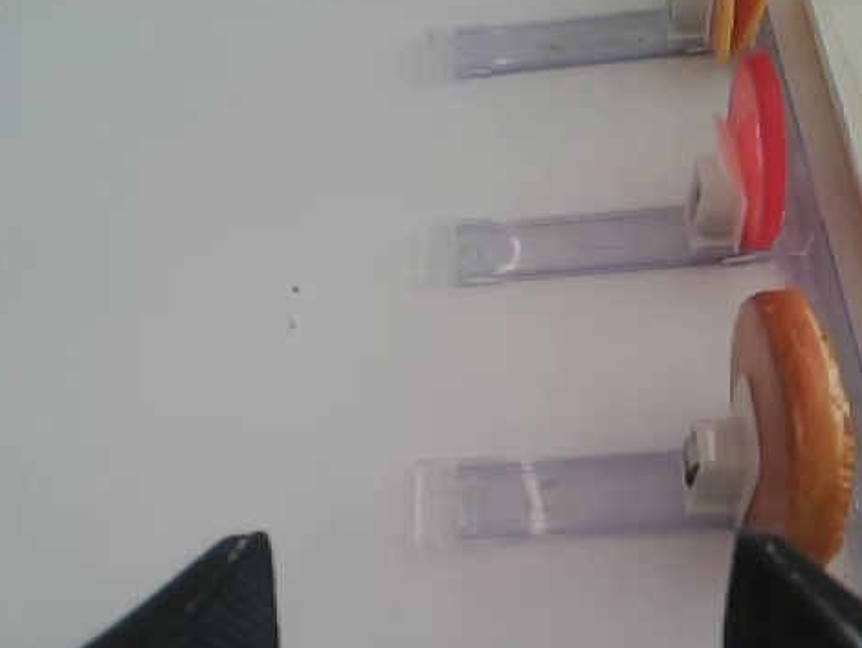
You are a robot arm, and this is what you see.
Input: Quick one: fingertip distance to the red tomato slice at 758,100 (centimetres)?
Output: 28.2 centimetres
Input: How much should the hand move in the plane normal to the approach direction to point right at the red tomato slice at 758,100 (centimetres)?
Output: right: 10.4 centimetres, then up: 3.7 centimetres
